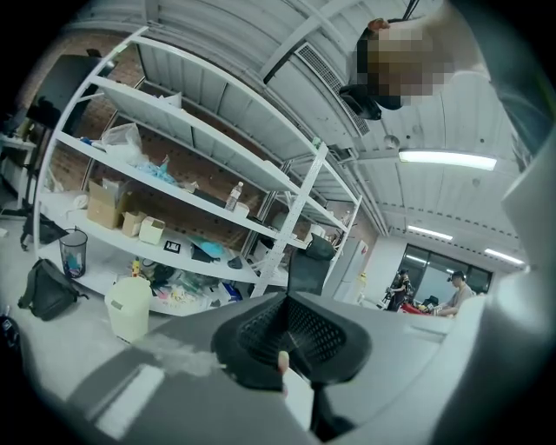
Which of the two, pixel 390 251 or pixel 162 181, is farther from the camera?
pixel 390 251

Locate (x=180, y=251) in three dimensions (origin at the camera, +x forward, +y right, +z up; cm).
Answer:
(78.1, -70.8, -18.9)

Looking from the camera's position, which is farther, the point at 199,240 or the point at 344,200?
the point at 344,200

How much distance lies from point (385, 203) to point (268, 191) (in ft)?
9.89

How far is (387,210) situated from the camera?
266.3cm

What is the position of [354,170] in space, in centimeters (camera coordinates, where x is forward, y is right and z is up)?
(182.5, 116.8, 85.6)

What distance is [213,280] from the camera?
1214mm

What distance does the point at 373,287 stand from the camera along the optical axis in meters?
3.48

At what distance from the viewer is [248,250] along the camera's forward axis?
149.1 centimetres

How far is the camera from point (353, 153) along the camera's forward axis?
5.341 ft

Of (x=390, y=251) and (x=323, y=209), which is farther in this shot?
(x=390, y=251)

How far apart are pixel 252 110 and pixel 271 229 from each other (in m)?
1.06

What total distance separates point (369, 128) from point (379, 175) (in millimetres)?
1183

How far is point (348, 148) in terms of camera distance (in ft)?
5.15

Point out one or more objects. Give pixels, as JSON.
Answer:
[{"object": "pale bin", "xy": [130, 304]}]

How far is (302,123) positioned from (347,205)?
1.81 meters

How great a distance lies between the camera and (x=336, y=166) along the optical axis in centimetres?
200.6

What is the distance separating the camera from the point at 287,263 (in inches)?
74.61
